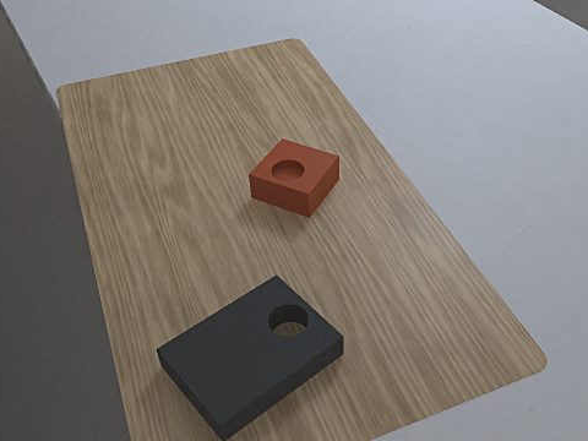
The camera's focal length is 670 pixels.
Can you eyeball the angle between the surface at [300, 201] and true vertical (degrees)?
0 degrees
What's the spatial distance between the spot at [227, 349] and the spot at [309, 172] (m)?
0.199 m
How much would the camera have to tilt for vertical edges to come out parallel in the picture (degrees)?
43 degrees
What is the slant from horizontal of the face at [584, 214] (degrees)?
0 degrees
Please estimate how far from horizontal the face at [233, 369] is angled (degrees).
0 degrees
